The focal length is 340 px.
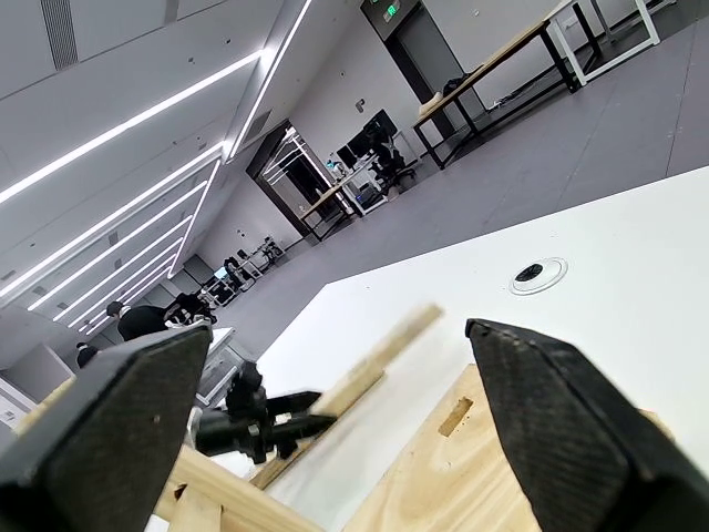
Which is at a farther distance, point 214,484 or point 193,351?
point 214,484

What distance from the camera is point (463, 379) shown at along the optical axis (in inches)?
10.72

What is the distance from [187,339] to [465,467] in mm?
192

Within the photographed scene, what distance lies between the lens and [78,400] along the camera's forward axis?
0.184 feet

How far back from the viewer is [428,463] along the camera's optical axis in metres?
0.229

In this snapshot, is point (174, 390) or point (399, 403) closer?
point (174, 390)

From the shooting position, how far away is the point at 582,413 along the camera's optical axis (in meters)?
0.057

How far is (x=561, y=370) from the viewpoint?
0.062 m

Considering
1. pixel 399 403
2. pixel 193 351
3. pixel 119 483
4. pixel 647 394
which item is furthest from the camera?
pixel 399 403

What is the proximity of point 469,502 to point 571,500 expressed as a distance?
15.4 centimetres

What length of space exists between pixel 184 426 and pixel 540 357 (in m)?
0.080

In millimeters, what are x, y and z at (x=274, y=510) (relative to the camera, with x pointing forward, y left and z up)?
(220, 48, -139)

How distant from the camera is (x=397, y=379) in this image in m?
0.387

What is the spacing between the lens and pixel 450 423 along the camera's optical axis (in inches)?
9.54

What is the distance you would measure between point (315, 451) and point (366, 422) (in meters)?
0.077

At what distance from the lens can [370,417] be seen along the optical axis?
37.2cm

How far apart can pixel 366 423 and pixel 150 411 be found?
1.082 feet

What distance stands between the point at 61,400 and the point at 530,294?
1.195 ft

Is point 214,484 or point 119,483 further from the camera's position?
point 214,484

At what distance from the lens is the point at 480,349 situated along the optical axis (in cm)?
9.1

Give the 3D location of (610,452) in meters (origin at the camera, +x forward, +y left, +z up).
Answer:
(0.051, -0.040, -0.024)

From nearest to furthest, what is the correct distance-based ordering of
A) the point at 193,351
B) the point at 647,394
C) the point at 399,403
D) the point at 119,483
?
the point at 119,483 < the point at 193,351 < the point at 647,394 < the point at 399,403

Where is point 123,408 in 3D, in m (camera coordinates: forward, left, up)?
(0.059, 0.040, -0.020)
